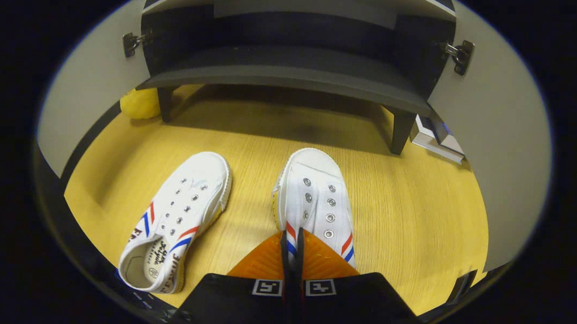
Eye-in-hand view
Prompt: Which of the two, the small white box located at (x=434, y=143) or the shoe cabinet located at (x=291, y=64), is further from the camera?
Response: the small white box

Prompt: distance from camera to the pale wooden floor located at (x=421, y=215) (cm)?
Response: roughly 19.1cm

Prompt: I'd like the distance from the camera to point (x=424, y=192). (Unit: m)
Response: roughly 0.217m

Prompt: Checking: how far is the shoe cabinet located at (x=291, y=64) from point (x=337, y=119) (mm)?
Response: roughly 152mm

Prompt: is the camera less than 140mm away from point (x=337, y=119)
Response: no

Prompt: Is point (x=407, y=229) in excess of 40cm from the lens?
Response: no

